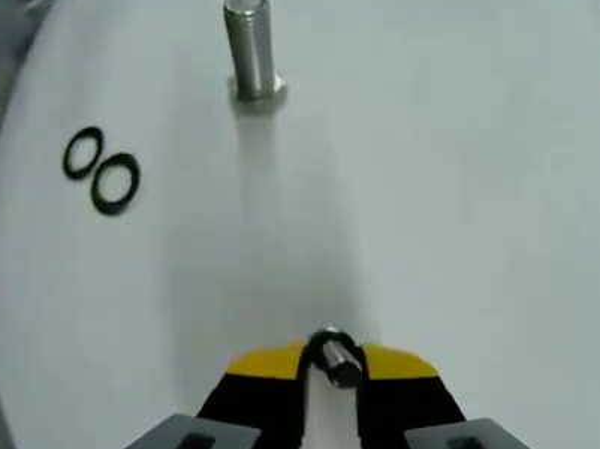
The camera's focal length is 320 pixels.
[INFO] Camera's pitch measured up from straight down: 14 deg
